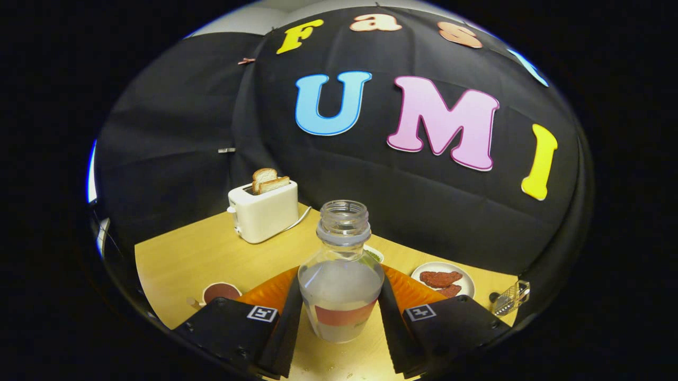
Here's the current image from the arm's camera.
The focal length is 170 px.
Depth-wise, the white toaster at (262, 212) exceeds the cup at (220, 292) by 9.9 in.
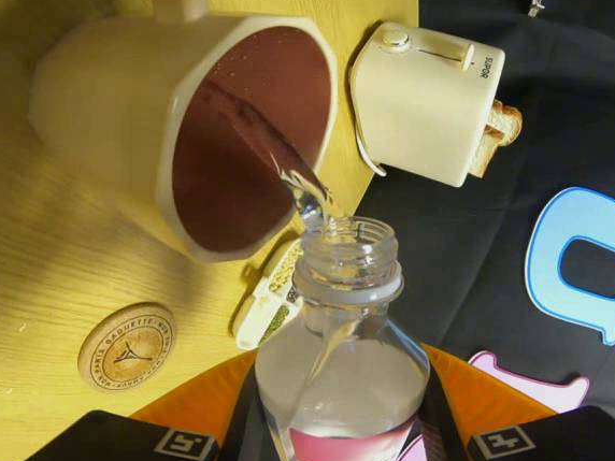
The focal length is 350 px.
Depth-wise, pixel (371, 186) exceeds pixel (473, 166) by 9.5 in.
